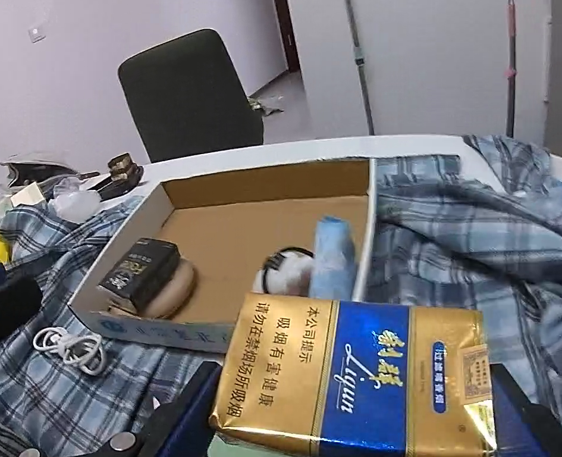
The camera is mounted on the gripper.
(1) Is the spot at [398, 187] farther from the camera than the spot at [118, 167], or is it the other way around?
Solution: spot at [118, 167]
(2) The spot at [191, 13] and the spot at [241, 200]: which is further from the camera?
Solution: spot at [191, 13]
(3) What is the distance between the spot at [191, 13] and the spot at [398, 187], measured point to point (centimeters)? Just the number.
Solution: 284.4
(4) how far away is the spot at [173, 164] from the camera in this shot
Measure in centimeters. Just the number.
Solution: 56.9
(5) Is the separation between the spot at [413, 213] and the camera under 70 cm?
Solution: Yes.
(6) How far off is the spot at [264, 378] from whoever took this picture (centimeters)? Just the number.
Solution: 10.4
